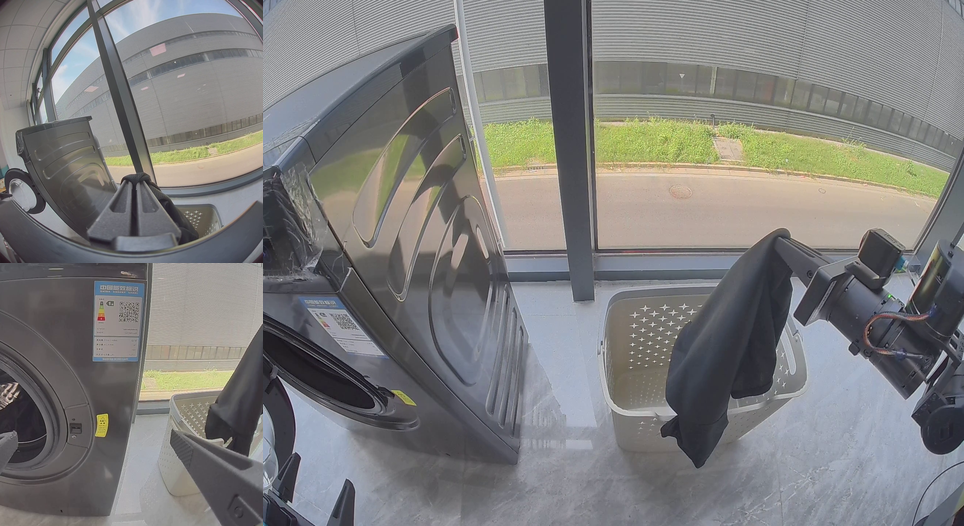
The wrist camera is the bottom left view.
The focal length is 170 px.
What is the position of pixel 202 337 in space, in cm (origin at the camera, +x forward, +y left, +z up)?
(96.7, -45.5, 32.9)

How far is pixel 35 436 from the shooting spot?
41.6 cm

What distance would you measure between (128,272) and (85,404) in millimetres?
210

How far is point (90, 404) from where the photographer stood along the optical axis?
0.268 meters

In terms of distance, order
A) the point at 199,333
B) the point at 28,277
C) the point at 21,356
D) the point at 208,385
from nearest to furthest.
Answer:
1. the point at 28,277
2. the point at 21,356
3. the point at 199,333
4. the point at 208,385

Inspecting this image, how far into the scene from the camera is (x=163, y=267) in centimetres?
69.2

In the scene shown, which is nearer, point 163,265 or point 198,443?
point 198,443

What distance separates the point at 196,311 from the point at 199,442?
980mm

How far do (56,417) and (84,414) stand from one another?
0.051m

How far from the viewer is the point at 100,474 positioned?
384 mm

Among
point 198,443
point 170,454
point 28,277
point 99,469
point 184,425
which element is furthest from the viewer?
point 170,454

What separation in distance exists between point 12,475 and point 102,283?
488 millimetres

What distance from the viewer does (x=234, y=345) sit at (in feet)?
3.519

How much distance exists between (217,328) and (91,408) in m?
1.019

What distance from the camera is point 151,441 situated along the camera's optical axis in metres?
0.938

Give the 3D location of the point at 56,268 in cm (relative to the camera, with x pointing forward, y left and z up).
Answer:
(14.5, 8.6, 15.1)

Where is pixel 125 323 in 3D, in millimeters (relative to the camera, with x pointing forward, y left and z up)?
(207, 6, 94)

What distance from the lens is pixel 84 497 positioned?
0.446 metres

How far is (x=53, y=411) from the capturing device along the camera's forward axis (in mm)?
269

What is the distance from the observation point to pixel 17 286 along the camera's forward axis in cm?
14.4

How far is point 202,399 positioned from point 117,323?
630 millimetres

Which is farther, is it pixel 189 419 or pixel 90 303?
pixel 189 419
